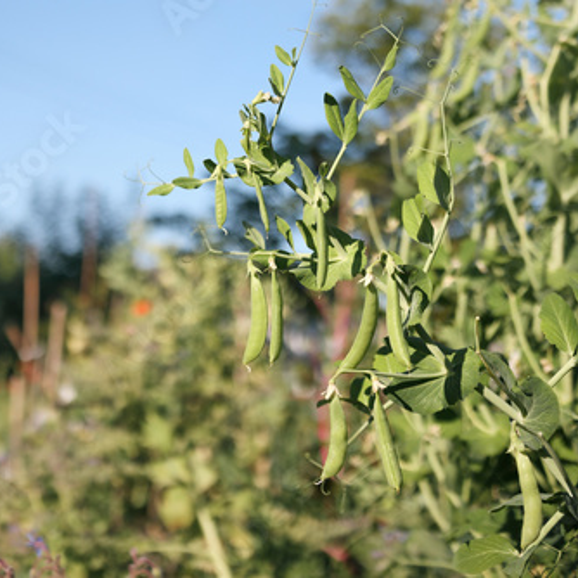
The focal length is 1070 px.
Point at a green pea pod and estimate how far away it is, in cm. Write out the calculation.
Position in the image: (386, 445)
Endpoints: (376, 391), (397, 490)
Apparent size = sqrt((397 - 376)^2 + (490 - 391)^2) = 101 px
True size ≈ 6.8 cm
Depth = focal length * true size / apparent size = 1070 * 6.8 / 101 = 72.0 cm
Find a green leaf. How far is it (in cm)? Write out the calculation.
Position in the image: (430, 378)
Endpoints: (374, 367), (478, 379)
Apparent size = sqrt((478 - 374)^2 + (379 - 367)^2) = 105 px
True size ≈ 7.2 cm
Depth = focal length * true size / apparent size = 1070 * 7.2 / 105 = 73.4 cm
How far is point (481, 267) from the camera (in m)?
1.130
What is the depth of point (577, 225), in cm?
111.0
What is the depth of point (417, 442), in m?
1.088
